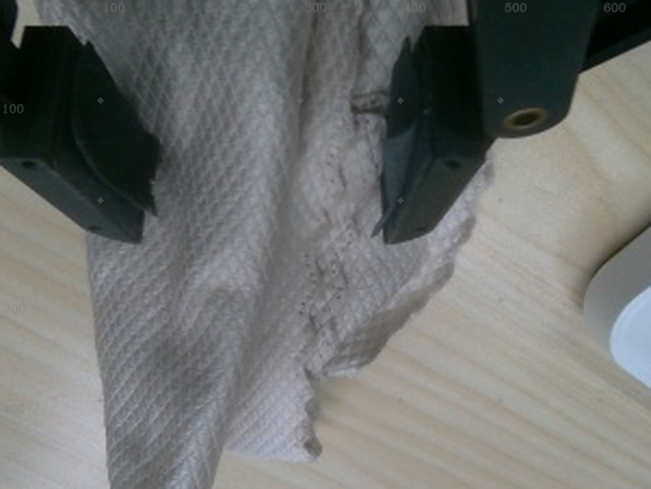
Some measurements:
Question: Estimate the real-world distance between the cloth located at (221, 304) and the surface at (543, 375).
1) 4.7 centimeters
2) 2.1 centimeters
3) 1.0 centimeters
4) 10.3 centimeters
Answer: 4)

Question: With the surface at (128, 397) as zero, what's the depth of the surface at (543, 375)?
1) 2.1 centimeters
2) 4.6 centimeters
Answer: 2)

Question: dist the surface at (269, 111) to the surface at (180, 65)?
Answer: 1.7 centimeters

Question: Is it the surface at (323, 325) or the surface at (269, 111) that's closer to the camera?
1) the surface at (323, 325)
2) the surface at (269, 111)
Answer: 2)

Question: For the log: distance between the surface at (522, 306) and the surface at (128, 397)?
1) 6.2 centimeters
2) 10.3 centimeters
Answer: 2)

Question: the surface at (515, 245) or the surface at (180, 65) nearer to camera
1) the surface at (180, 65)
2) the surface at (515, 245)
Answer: 1)

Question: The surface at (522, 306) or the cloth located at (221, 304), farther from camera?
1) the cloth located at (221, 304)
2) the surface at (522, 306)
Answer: 2)

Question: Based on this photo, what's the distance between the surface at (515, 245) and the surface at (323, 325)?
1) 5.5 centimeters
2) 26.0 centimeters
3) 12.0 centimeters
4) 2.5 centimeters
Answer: 1)

